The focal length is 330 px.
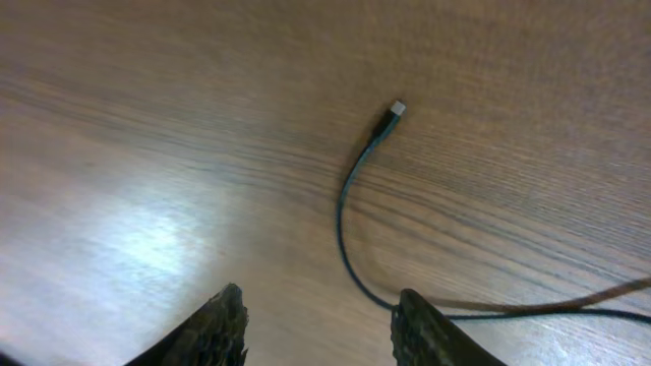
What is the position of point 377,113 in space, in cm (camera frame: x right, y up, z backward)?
(3.6, 4.4, -21.4)

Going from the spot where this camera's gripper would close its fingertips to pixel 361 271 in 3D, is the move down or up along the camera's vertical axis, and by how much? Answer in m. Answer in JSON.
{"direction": "down", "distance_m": 0.030}

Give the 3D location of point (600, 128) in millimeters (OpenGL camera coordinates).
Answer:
(152, 29, -179)

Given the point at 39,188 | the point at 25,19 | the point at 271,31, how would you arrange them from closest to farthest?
the point at 271,31 < the point at 25,19 < the point at 39,188

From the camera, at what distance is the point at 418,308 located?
0.256ft

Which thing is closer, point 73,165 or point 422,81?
point 422,81

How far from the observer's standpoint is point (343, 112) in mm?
220

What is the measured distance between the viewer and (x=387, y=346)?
0.792 feet

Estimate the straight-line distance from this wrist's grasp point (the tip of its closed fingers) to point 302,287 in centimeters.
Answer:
16.6

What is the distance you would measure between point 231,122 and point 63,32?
18.1 centimetres

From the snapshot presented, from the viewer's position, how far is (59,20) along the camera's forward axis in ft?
0.925

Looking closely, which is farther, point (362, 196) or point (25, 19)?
point (25, 19)

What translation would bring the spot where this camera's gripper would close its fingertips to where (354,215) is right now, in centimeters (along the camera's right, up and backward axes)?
(2.2, 1.2, -13.6)

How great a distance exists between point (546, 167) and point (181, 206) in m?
0.264

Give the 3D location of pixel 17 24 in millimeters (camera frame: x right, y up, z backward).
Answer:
(-276, 143, -298)

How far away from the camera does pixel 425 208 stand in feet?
0.705

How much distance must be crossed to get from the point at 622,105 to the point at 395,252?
5.93 inches

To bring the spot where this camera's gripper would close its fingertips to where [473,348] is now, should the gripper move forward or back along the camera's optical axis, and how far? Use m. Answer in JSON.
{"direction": "back", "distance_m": 0.034}

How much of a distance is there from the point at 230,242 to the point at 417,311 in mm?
215

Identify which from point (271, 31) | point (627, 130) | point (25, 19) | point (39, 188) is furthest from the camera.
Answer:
point (39, 188)

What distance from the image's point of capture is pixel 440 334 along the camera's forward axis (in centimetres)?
6.6

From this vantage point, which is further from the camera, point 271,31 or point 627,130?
point 271,31

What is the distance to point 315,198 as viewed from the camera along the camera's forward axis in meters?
0.238

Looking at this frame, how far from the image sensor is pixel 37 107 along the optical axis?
309mm

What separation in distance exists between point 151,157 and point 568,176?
0.299 m

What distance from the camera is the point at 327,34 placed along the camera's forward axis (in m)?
0.215

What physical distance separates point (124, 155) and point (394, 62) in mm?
237
